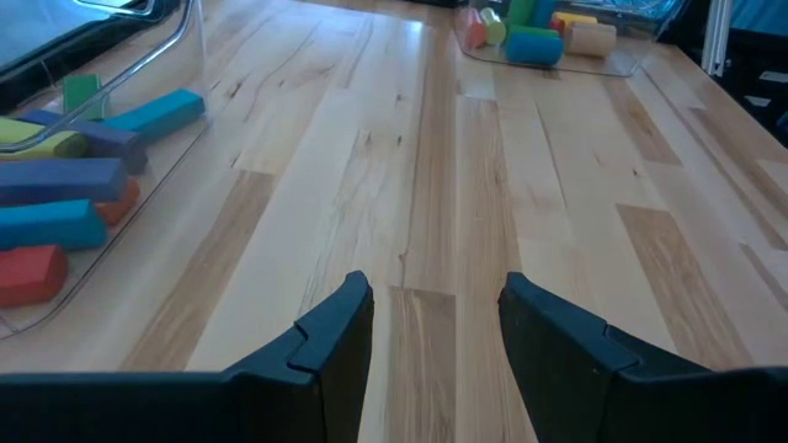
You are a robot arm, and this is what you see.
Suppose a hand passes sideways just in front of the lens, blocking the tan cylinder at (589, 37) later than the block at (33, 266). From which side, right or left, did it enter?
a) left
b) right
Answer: a)
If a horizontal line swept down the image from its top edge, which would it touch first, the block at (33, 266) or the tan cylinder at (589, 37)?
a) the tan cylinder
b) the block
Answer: a)
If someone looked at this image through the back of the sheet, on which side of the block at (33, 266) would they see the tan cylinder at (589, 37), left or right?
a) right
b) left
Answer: b)
